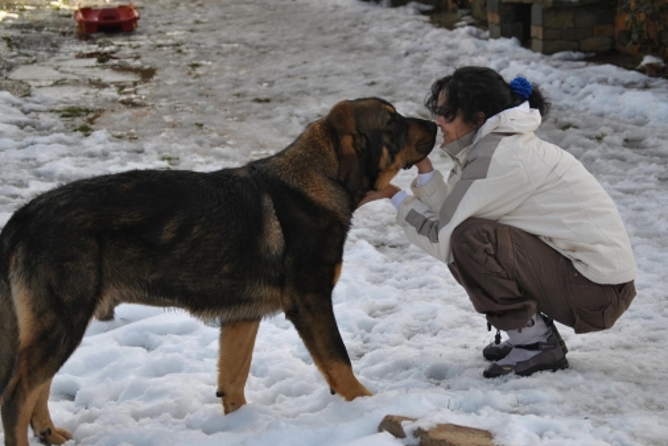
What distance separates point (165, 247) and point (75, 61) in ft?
27.8

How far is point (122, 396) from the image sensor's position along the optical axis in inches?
169

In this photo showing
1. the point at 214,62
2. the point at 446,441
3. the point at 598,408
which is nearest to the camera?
the point at 446,441

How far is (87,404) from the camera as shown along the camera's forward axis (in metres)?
4.25

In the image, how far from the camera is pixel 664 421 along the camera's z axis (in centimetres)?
333

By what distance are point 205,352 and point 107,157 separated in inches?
140

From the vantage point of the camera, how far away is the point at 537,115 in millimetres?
4048

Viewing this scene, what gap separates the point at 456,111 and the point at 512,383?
123 cm

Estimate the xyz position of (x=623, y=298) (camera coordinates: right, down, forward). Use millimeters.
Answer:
(1284, 336, 4130)

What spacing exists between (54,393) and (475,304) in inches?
78.6

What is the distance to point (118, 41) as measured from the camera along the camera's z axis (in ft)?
41.7

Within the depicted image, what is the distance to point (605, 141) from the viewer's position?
7860 mm

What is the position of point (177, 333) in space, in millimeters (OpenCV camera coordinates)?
(-851, 599, 5047)

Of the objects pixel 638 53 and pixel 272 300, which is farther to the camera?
pixel 638 53

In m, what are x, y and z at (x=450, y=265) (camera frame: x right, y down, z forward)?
(0.53, 0.20, 4.23)

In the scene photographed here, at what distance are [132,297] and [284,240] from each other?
66 cm

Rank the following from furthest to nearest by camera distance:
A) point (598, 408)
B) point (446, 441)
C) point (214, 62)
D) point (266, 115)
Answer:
point (214, 62) > point (266, 115) > point (598, 408) > point (446, 441)

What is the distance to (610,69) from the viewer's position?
949 centimetres

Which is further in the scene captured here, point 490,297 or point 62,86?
point 62,86

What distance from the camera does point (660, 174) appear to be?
7063mm

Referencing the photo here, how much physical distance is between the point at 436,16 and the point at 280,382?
387 inches

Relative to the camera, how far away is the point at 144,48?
12280 millimetres

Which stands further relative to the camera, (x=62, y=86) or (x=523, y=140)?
(x=62, y=86)
